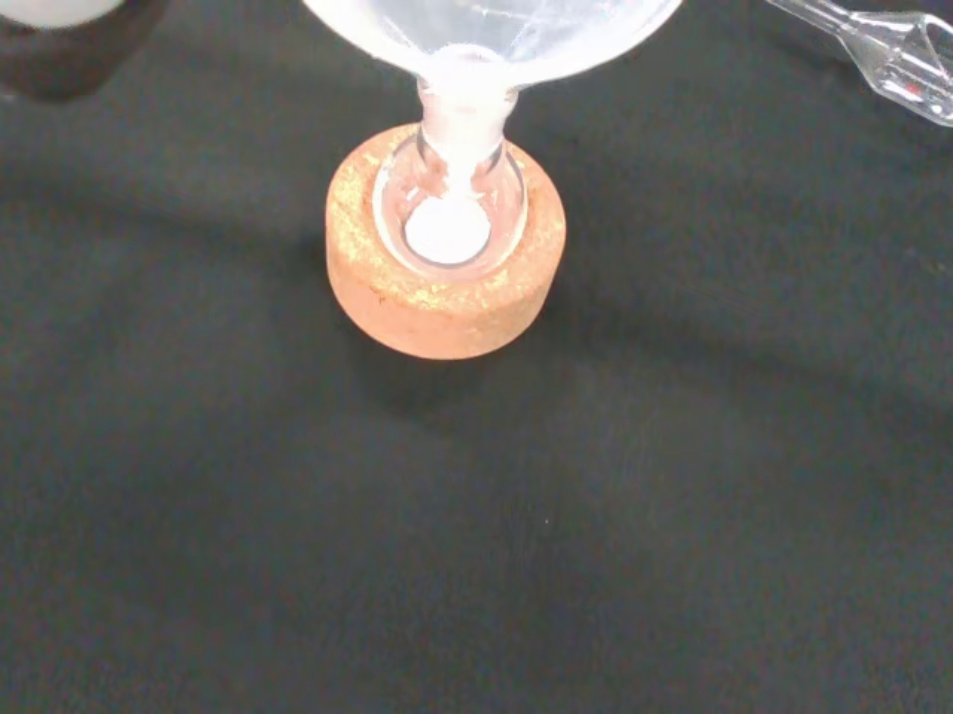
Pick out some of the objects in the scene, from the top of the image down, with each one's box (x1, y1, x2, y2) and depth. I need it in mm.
clear round-bottom flask: [372, 79, 527, 281], 281 mm
round cork stand: [326, 125, 566, 360], 281 mm
white round object: [405, 196, 491, 266], 288 mm

